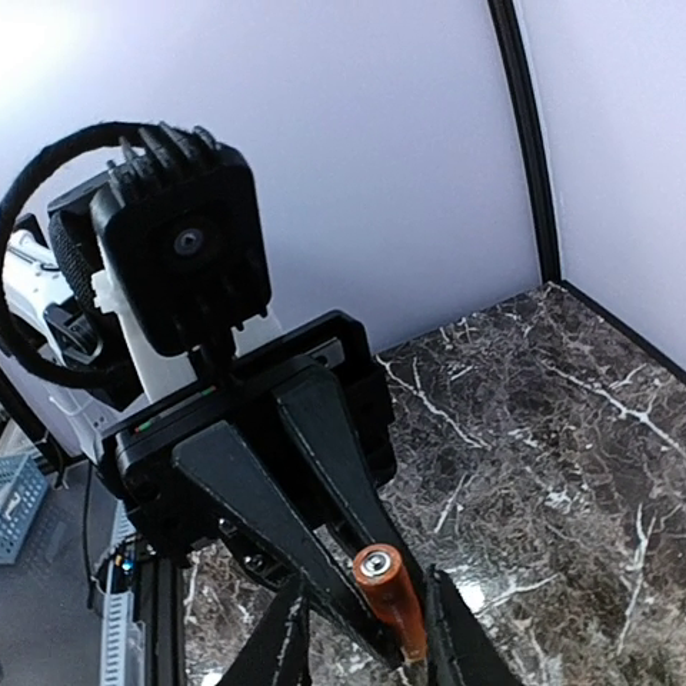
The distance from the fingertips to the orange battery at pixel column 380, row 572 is 1 cm.
